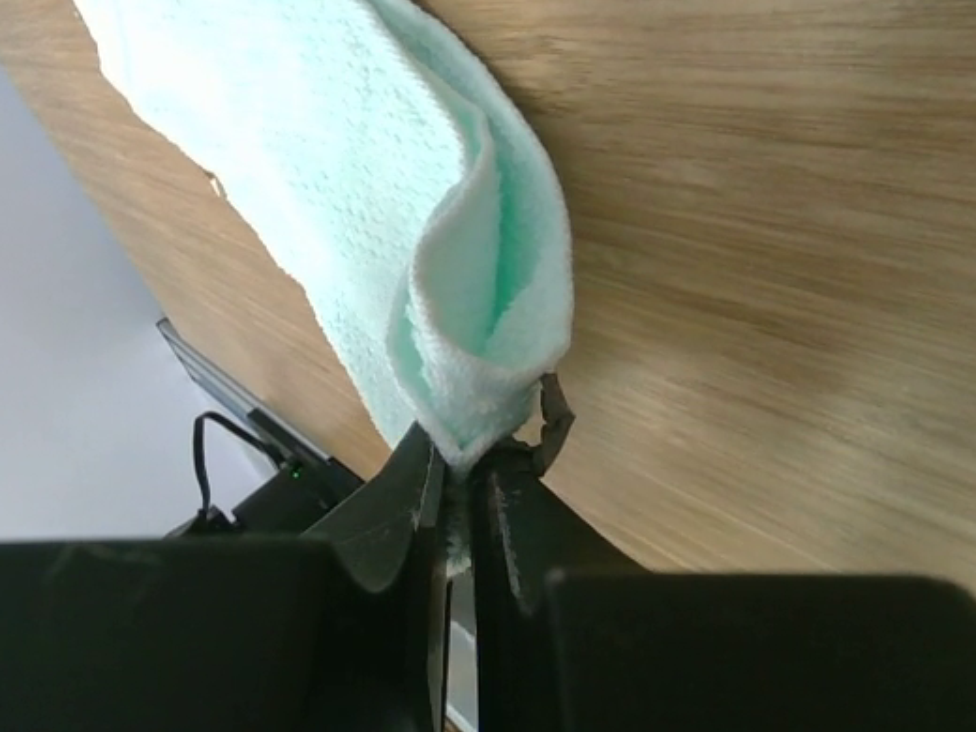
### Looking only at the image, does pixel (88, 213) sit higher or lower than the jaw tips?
Pixel (88, 213) is higher in the image.

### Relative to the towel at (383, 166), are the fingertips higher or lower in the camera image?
The fingertips are lower in the camera image.

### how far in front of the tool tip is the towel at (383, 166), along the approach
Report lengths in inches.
The towel is 2.7 inches ahead.

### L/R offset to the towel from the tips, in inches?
From here, 0.8 inches to the left.

